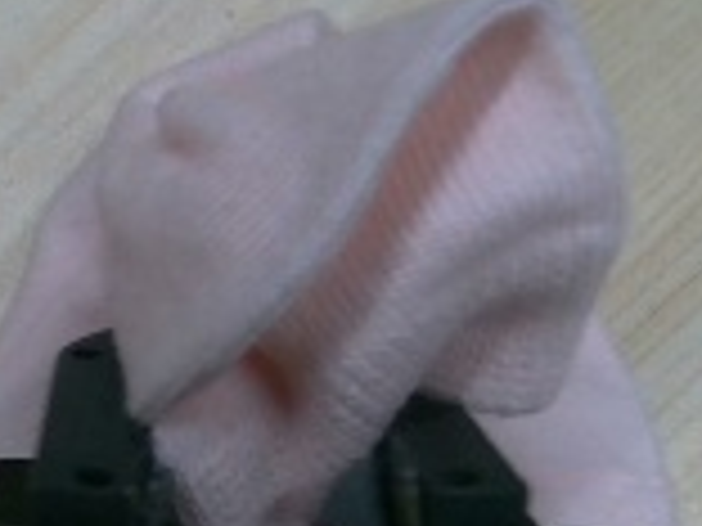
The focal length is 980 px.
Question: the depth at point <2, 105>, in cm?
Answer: 12

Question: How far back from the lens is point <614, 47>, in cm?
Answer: 14

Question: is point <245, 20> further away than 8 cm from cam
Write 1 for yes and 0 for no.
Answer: 1

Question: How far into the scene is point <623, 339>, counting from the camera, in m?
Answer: 0.12

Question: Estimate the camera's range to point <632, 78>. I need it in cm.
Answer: 14

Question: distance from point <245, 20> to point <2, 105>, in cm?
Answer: 3

